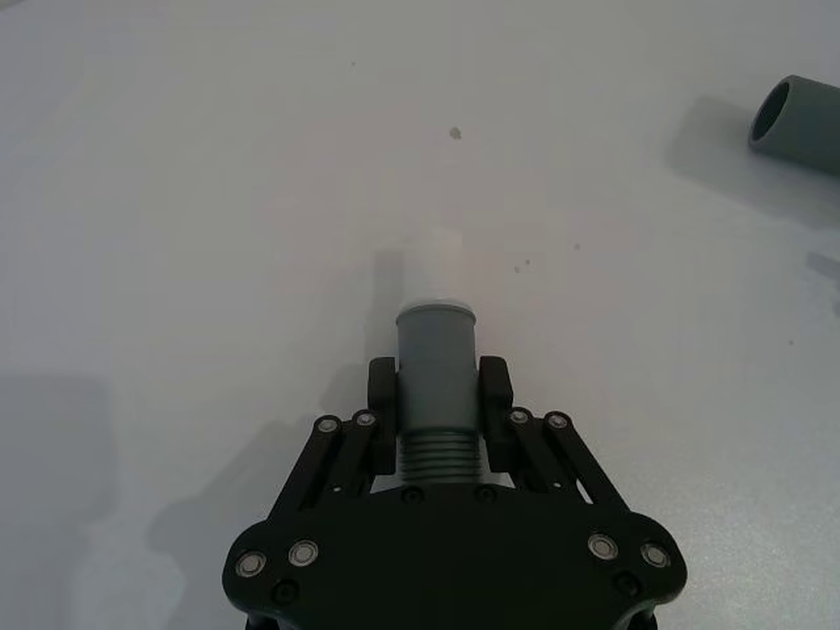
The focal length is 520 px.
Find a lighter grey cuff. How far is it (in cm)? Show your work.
Location: (436, 373)
Edges: (399, 393), (477, 391)
Apparent size = √((477 - 399)² + (393 - 391)²) = 78 px
Real size ≈ 2.2 cm
Distance = focal length × real size / apparent size = 520 × 2.2 / 78 = 14.7 cm
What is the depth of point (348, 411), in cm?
16.0
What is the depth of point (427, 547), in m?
0.094
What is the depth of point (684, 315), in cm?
18.9
